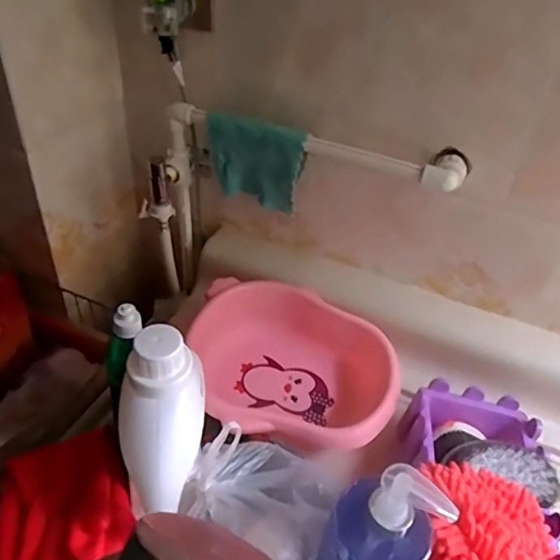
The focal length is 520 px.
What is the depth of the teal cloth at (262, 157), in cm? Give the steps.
Edges: (207, 140), (303, 161)
Actual span: about 13.9 cm
Apparent span = sqrt((303 - 207)^2 + (161 - 140)^2) = 98 px
Depth = focal length * actual span / apparent span = 520 * 13.9 / 98 = 73.8 cm
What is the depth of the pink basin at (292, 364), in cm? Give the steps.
Edges: (187, 345), (392, 345)
Actual span: about 28.6 cm
Apparent span = 392 - 187 = 205 px
Depth = focal length * actual span / apparent span = 520 * 28.6 / 205 = 72.5 cm
